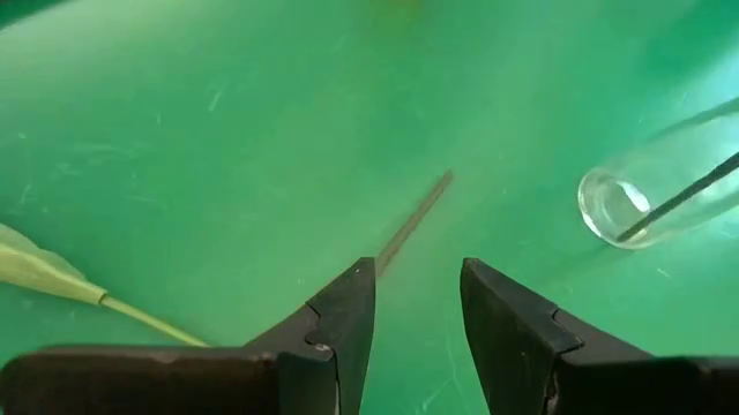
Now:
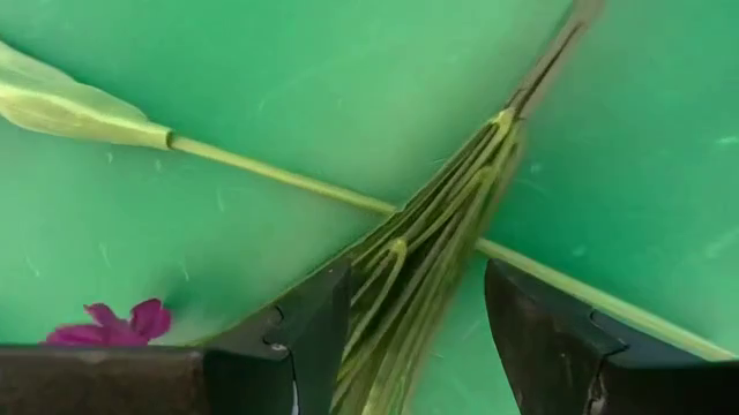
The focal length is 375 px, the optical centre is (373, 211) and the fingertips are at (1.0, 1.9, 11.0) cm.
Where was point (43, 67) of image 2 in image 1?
[13, 234]
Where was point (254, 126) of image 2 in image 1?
[167, 299]
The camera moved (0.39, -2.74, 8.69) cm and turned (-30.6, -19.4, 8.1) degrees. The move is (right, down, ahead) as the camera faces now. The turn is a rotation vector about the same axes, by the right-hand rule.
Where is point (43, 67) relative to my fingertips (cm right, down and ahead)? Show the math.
Same point in image 1: (13, 234)
Lens distortion: small
With the camera's turn undone = (13, 234) rotated by (30.6, 19.4, -8.1) degrees = (180, 75)
Parallax in x = 180 - 43 = 137 px
Pixels from centre = 180 - 373 = -193 px
Depth = (focal length * move right - pixels from centre * move ahead) / parallax = (375 * 0.39 - (-193) * 8.69) / 137 = (146.25 - (-1677.17)) / 137 = 1823.42 / 137 = 13.3 cm
Right of the camera = (x - centre x) * depth / focal length = (43 - 373) * 13.3 / 375 = -11.7 cm
Down from the camera = (y - centre y) * depth / focal length = (67 - 211) * 13.3 / 375 = -5.1 cm
From the fingertips = (right, down, depth) - fingertips = (-11.7, -5.1, 13.3) - (1.0, 1.9, 11.0) = (-12.7, -7.0, 2.3) cm
Between the fingers? no
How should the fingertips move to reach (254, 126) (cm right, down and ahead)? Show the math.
Same point in image 1: (167, 299)
Lens distortion: small
With the camera's turn undone = (167, 299) rotated by (30.6, 19.4, -8.1) degrees = (311, 111)
Parallax in x = 311 - 254 = 57 px
Pixels from centre = 311 - 373 = -62 px
Depth = (focal length * move right - pixels from centre * move ahead) / parallax = (375 * 0.39 - (-62) * 8.69) / 57 = (146.25 - (-538.78)) / 57 = 685.03 / 57 = 12.0 cm
Right of the camera = (x - centre x) * depth / focal length = (254 - 373) * 12.0 / 375 = -3.8 cm
Down from the camera = (y - centre y) * depth / focal length = (126 - 211) * 12.0 / 375 = -2.7 cm
From the fingertips = (right, down, depth) - fingertips = (-3.8, -2.7, 12.0) - (1.0, 1.9, 11.0) = (-4.8, -4.6, 1.0) cm
Between the fingers? no
